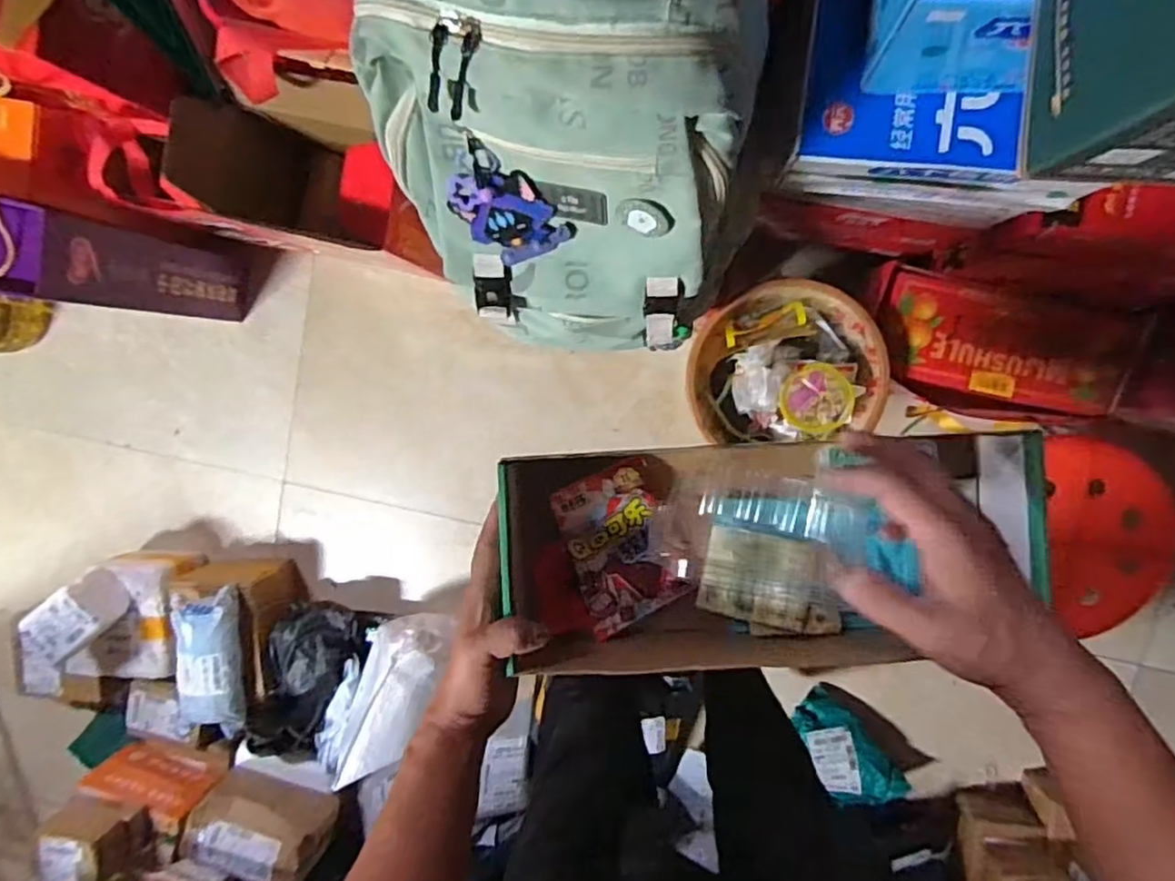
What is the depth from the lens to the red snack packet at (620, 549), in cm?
49.1
